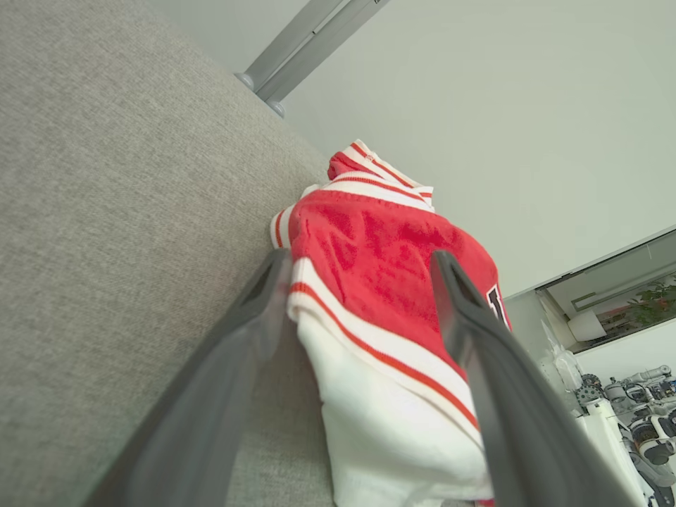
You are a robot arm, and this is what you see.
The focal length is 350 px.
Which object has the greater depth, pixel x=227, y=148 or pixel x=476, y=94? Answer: pixel x=476, y=94
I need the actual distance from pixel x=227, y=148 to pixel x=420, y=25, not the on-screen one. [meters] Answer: 0.468 m
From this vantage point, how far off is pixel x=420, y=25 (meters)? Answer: 0.515 m
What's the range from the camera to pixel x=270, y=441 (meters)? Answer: 0.140 m
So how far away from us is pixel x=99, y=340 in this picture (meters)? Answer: 0.111 m
